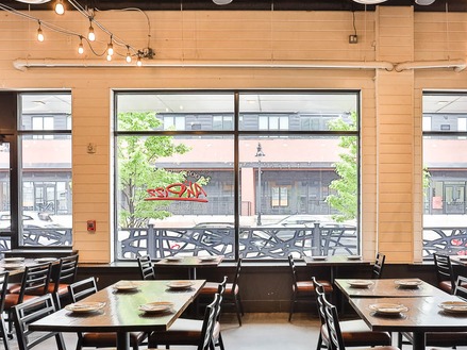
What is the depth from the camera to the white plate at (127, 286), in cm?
386.5
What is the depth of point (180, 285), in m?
3.928
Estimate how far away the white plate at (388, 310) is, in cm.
299.0
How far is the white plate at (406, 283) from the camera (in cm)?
402.3
